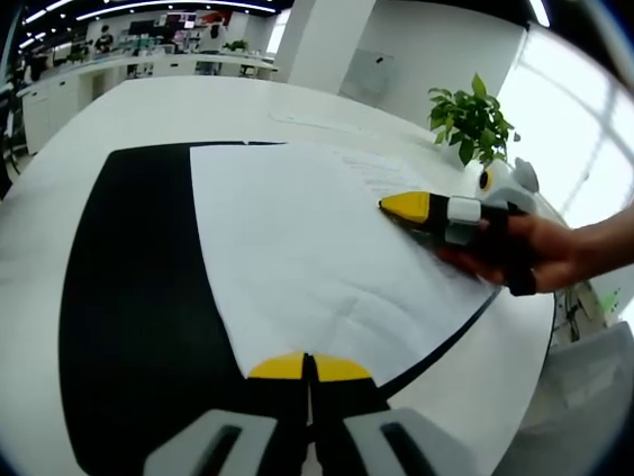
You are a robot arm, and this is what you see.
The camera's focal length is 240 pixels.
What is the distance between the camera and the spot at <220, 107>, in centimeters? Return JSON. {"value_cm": 39.2}
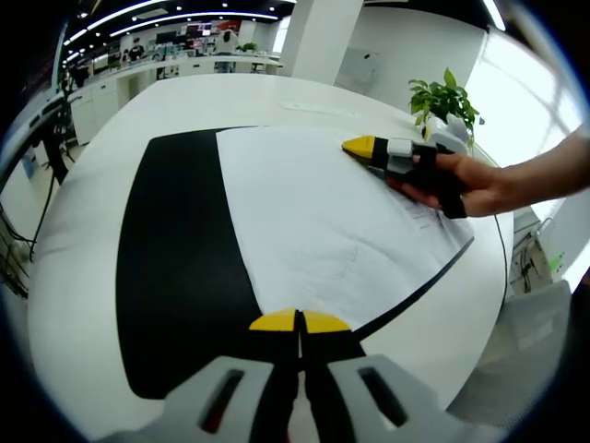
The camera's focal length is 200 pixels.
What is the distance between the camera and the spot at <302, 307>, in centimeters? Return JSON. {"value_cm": 12.3}
